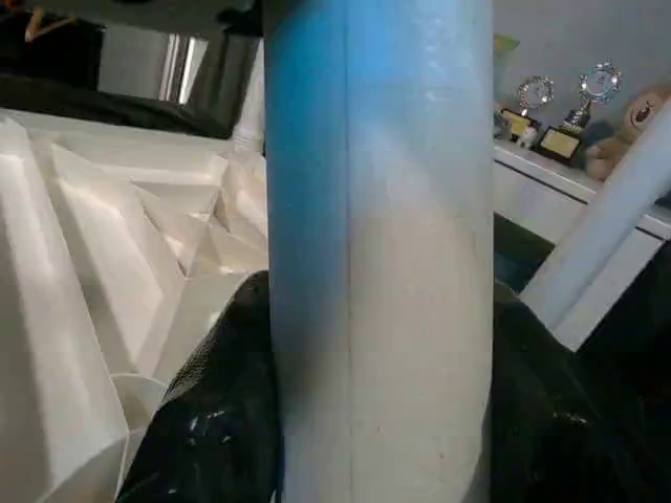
Please report the distance between the lens and the leg at (377, 261). (in inches) -> about 2.7 inches
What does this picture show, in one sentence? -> It shows a close-up of a thick whitish cylinder between pieces of shiny black material, with a white ridged structure on the left and trophies and a teddy bear in the background on the right.
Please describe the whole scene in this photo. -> A thick, pale cylinder, tinted blue toward the top, stands upright in front of the camera, with shiny black material on both sides of it. To the left is a white structure with angled ridges and compartments. On the right, a white surface in the background holds trophies and a teddy bear, and another white pole slants across the edge of the view.
Tell me if the spot at (340, 326) is nearer to the camera than 4 inches. -> yes
Tell me the distance from the viewpoint to the spot at (475, 403). (in inches) -> about 2.9 inches
